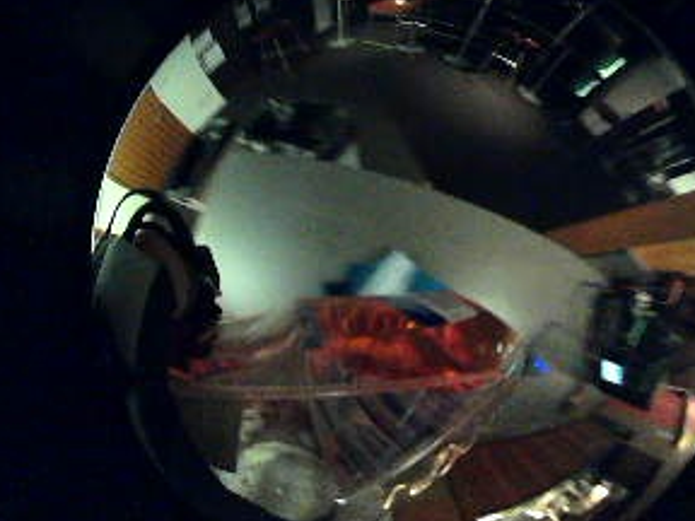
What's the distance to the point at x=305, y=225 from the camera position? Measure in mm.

467 mm

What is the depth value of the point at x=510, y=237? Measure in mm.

369 mm

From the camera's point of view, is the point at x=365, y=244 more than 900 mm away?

nope

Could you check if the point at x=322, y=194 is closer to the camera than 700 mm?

yep

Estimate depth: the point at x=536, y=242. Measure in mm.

349 mm

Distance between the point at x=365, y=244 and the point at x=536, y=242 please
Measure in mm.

459 mm

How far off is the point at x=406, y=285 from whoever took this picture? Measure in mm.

410 mm

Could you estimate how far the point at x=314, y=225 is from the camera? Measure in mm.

463 mm

